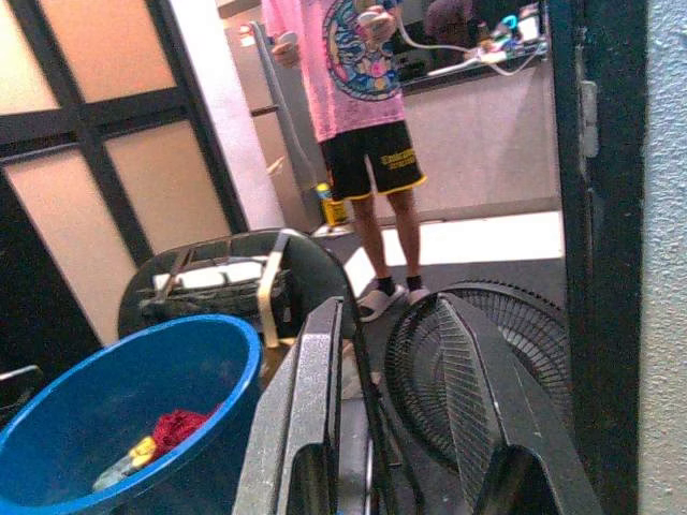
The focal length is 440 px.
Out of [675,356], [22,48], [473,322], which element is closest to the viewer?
[473,322]

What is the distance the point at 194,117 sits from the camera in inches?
47.59

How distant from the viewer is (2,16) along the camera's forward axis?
0.854 meters

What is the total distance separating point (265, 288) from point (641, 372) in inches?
18.06

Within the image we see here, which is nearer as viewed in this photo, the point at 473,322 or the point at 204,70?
the point at 473,322

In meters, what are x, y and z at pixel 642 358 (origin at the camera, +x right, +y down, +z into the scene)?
(0.170, 0.061, 0.246)

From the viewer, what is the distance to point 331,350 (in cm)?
8.3

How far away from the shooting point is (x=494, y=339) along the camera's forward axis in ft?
0.282

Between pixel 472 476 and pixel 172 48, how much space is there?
1299 mm

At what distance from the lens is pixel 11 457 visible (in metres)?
0.485

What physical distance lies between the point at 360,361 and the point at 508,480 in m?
0.598

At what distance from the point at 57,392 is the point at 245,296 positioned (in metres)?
0.269

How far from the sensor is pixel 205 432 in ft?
1.276

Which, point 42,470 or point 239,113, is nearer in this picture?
point 42,470

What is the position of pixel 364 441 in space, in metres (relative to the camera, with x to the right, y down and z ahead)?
(0.032, 0.311, 0.707)

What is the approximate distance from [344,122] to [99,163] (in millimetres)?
705

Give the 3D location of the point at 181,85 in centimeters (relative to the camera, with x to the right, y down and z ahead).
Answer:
(-44.6, -45.6, 118.0)

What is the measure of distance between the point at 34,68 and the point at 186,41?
39.0 cm

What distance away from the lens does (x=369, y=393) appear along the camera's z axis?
660 millimetres

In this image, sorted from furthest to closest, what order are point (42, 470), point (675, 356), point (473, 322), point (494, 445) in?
point (42, 470)
point (675, 356)
point (473, 322)
point (494, 445)

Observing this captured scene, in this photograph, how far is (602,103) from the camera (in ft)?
0.697

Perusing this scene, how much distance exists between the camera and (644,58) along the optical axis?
0.617ft
